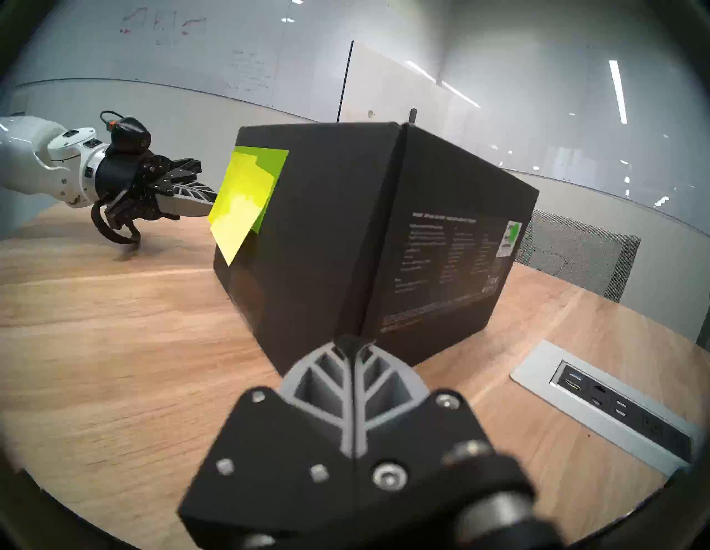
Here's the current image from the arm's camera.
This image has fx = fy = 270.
Hey, which is nearer the camera, the spot at x=422, y=94 or the spot at x=429, y=424?
A: the spot at x=422, y=94
B: the spot at x=429, y=424
Answer: B
Range to the spot at x=173, y=208?
A: 68 mm
B: 143 mm
C: 621 mm
D: 298 mm
Answer: D
what is distance between the spot at x=429, y=424 and the spot at x=218, y=238
A: 230 mm
B: 120 mm
Answer: A
For the spot at x=147, y=366 and the spot at x=231, y=291, which is farther from the camera?
A: the spot at x=147, y=366
B: the spot at x=231, y=291
Answer: B
Taking depth into account, what's the distance between the spot at x=422, y=94 and the spot at x=173, y=208?
A: 2546 mm
B: 1223 mm
Answer: A
